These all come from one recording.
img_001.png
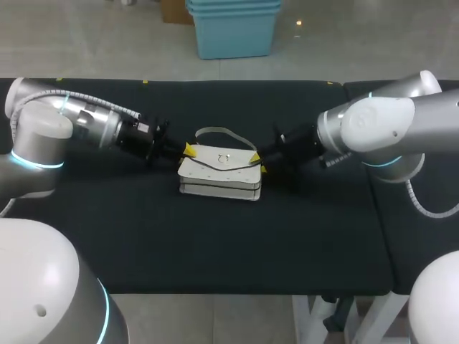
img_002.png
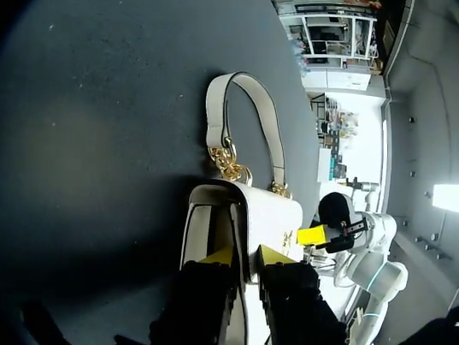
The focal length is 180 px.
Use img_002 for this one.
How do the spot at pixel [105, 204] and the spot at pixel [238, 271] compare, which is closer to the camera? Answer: spot at pixel [105, 204]
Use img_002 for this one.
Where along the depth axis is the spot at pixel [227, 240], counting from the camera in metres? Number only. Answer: 0.103
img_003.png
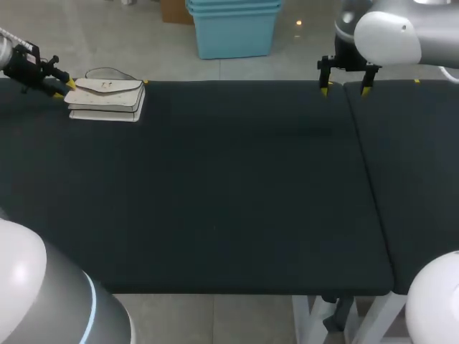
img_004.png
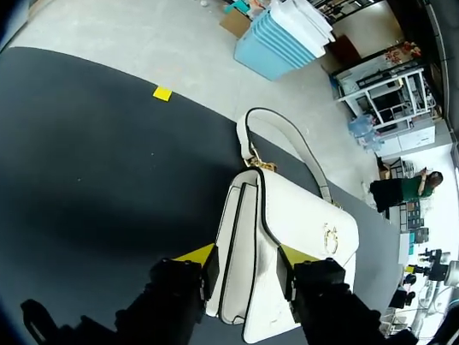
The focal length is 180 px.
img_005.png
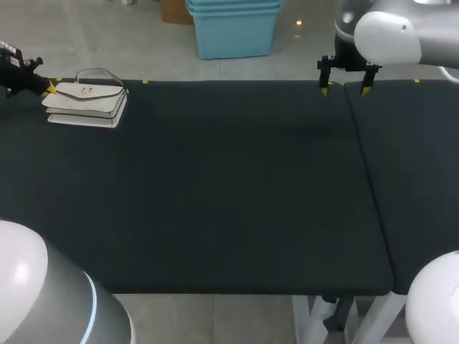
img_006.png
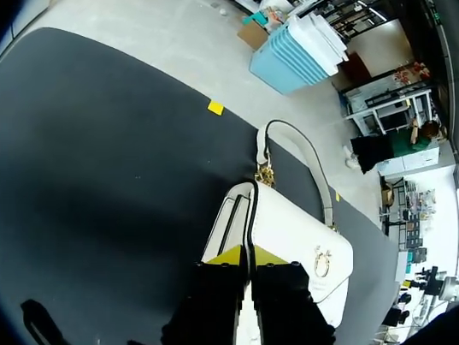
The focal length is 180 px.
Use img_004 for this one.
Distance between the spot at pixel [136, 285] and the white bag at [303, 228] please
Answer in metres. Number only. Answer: 0.142
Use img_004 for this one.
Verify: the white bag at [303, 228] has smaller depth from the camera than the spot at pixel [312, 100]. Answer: Yes
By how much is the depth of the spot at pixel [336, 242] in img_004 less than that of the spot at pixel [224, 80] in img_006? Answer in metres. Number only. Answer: 1.104
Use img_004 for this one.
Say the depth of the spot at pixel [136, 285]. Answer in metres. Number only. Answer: 0.106
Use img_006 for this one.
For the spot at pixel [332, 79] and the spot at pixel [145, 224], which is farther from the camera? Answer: spot at pixel [332, 79]
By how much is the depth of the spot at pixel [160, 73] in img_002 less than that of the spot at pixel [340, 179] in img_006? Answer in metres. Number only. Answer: 2.002
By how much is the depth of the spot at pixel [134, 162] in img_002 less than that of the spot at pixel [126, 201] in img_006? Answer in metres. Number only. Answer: 0.041
